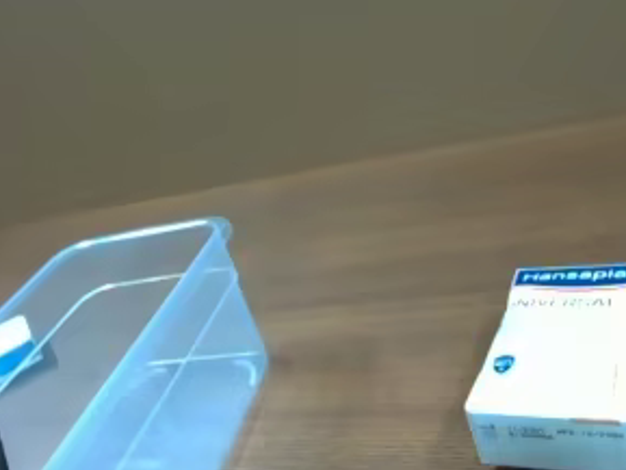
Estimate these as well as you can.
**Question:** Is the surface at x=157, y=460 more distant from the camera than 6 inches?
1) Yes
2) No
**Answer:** 1

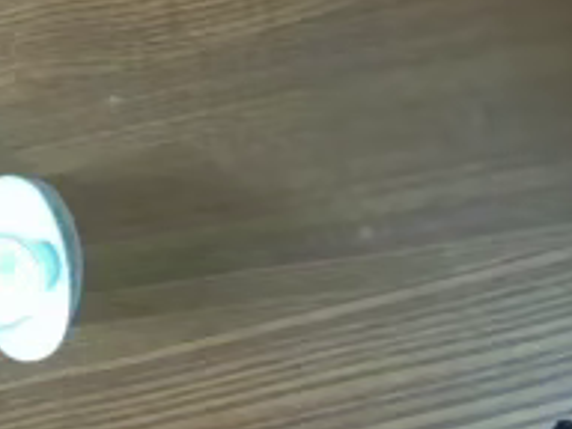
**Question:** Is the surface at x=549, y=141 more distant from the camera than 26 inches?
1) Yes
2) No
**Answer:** 2

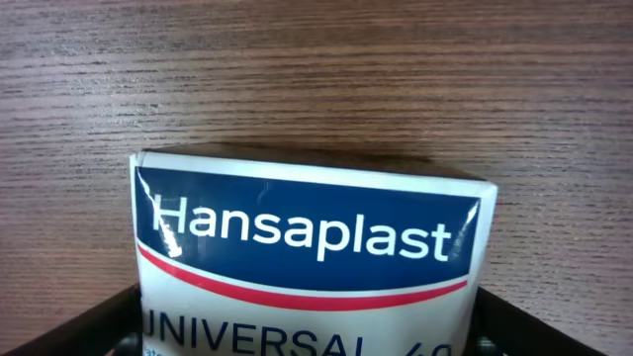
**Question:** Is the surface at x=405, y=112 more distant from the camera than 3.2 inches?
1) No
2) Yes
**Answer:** 2

